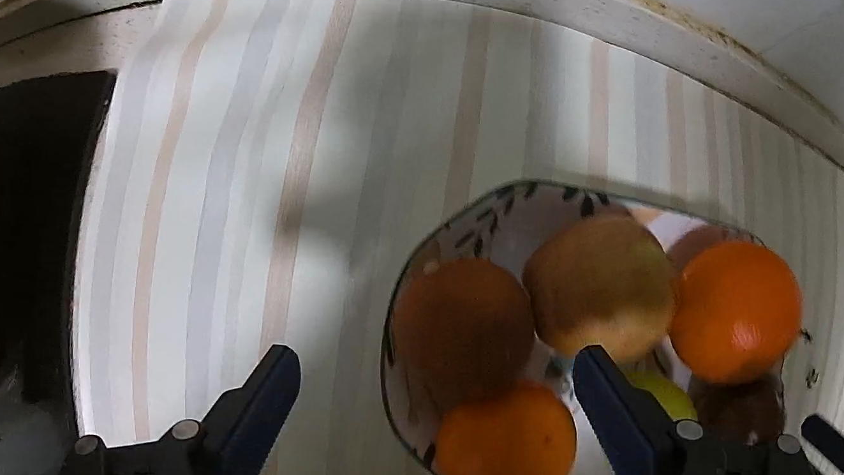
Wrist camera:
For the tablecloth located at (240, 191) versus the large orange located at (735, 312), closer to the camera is the large orange.
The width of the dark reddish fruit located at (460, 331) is 5.5cm.
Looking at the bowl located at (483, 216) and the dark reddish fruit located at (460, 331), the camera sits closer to the dark reddish fruit.
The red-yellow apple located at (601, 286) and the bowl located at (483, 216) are 6.3cm apart.
